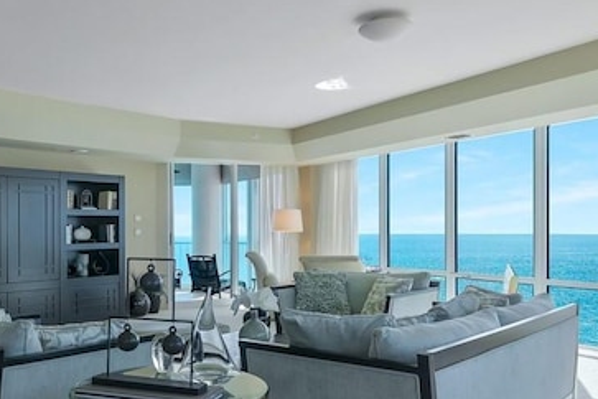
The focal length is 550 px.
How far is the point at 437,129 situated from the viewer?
20.9 ft

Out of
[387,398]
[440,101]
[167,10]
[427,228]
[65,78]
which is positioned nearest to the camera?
[387,398]

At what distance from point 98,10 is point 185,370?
2.57 metres

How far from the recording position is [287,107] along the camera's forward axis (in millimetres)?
6903

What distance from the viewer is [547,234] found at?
635 centimetres

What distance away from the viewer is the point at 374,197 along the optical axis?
8306mm

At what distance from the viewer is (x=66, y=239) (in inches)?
261

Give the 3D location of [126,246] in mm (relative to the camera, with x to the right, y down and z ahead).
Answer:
(-2453, 664, 7580)

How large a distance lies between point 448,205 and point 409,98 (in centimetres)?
163

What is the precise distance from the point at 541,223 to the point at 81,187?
5512mm

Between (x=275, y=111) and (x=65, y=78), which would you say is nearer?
(x=65, y=78)

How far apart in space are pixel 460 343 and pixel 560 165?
4.65m

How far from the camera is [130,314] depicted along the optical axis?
7.46 m

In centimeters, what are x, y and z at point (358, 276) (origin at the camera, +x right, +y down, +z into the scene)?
(58, 78, 569)

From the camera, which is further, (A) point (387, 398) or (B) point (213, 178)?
(B) point (213, 178)

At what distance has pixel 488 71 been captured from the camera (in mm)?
5606

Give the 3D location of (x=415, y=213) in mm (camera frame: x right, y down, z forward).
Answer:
(1553, 208, 7895)

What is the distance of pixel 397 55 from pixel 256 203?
14.8 feet

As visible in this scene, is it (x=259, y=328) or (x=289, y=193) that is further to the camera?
(x=289, y=193)

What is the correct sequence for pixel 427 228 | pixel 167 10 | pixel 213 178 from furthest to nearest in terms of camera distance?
pixel 213 178 > pixel 427 228 > pixel 167 10

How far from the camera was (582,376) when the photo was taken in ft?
16.4

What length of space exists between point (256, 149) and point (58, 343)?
5.93m

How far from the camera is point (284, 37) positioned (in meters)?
4.35
